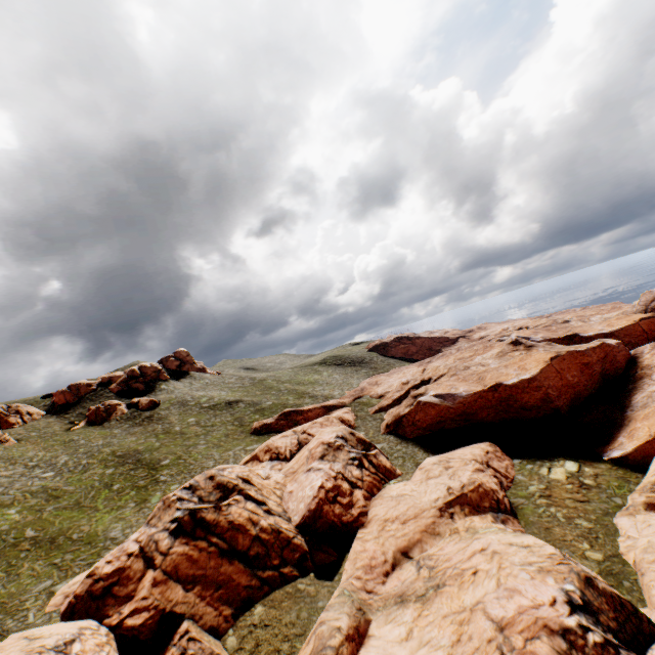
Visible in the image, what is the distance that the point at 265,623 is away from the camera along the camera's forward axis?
74.6ft

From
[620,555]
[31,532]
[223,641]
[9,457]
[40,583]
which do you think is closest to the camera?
[223,641]

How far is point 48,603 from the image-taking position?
25625 millimetres

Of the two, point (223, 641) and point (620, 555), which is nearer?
point (223, 641)

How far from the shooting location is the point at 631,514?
27781 mm

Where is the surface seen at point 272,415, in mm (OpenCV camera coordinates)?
(-10230, 16349, 61188)

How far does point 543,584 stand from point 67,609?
2962cm

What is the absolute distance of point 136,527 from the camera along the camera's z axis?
110 feet

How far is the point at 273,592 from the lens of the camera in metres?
25.1

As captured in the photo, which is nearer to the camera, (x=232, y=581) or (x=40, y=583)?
(x=232, y=581)

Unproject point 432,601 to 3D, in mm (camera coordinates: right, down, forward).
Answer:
(6651, 17359, 20766)

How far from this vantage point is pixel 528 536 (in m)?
22.1

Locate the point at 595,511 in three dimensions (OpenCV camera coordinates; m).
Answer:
(24.48, 16.80, 29.95)

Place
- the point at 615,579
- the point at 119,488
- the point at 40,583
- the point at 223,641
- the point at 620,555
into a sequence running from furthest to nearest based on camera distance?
the point at 119,488 → the point at 40,583 → the point at 620,555 → the point at 615,579 → the point at 223,641

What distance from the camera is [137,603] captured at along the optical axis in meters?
22.2

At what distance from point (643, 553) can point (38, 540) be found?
51151 millimetres

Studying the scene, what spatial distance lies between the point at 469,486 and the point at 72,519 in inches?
1618

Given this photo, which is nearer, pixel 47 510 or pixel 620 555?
pixel 620 555

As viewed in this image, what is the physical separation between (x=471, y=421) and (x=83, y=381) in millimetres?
78523

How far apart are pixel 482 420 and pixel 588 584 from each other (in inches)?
1262

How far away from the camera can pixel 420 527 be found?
28.0m

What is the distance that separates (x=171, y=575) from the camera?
2361cm

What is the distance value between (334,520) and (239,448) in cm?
2389
